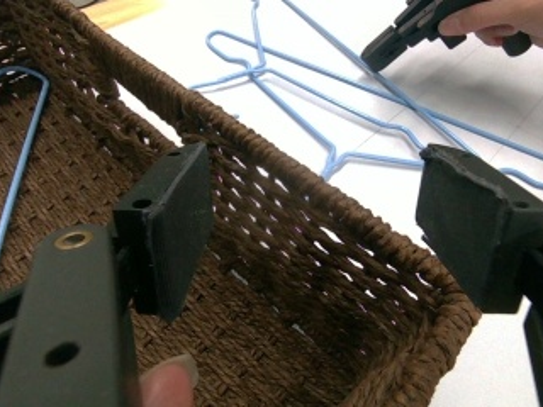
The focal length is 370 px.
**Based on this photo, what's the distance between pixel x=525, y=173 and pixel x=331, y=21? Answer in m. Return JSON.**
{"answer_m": 0.281}

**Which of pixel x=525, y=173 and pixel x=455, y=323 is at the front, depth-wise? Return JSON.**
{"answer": "pixel x=455, y=323"}

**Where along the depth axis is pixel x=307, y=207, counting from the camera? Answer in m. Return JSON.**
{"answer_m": 0.148}

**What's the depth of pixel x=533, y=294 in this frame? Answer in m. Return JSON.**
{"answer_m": 0.073}

